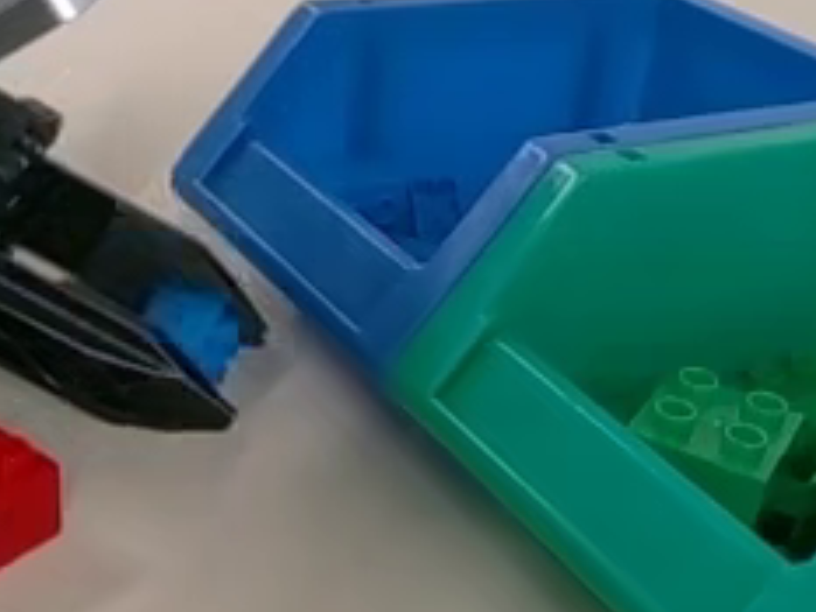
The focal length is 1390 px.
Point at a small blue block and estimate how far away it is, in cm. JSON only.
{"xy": [190, 319], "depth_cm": 34.0}
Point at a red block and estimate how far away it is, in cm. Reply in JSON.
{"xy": [12, 477], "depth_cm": 29.0}
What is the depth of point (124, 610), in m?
0.289
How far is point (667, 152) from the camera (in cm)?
32.4
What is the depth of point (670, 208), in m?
0.329
